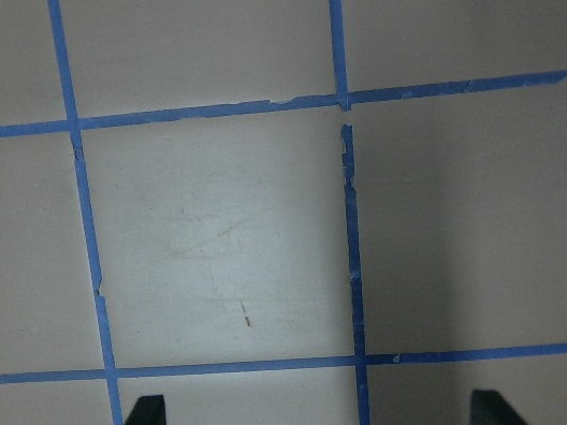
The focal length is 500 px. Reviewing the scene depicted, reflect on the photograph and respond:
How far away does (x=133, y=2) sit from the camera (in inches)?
16.75

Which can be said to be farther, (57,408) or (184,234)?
(57,408)

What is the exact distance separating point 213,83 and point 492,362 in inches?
14.04

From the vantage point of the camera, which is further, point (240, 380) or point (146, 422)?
point (240, 380)

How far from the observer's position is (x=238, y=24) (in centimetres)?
42.4

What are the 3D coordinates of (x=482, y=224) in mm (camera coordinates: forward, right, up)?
(439, 174, -11)

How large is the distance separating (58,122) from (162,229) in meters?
0.132

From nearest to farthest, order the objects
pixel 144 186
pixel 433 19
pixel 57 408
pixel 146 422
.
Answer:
pixel 146 422 → pixel 433 19 → pixel 144 186 → pixel 57 408

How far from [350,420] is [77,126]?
0.373 metres

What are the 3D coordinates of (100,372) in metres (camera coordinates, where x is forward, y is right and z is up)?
(0.481, -0.179, -0.157)

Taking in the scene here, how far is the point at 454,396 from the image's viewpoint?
18.31 inches

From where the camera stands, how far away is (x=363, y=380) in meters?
0.467

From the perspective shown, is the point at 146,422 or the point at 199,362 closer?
the point at 146,422

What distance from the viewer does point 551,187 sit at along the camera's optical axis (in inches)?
16.99

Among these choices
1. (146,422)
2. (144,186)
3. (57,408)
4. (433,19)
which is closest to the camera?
(146,422)

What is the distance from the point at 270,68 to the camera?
16.86 inches

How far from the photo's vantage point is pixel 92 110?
1.448 ft

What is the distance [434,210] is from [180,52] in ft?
0.851

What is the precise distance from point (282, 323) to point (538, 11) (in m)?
0.342

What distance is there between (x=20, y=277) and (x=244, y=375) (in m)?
0.233

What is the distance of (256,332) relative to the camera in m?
0.466

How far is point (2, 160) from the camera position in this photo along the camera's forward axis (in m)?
0.453

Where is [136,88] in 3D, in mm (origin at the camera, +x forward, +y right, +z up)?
(436, -128, 108)
